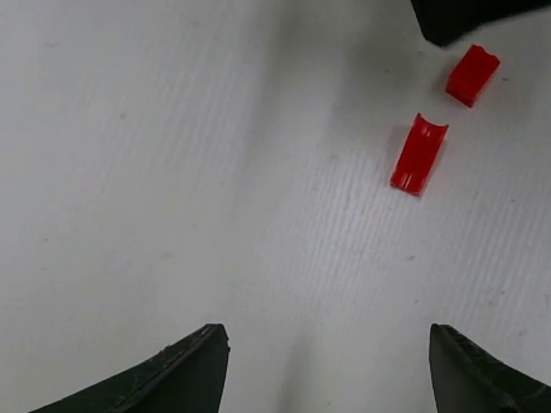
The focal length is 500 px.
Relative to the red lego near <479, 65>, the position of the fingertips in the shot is lower.
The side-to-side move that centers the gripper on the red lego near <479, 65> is 7 centimetres to the right.
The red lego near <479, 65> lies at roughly 23 centimetres from the camera.
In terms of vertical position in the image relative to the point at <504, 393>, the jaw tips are further up.
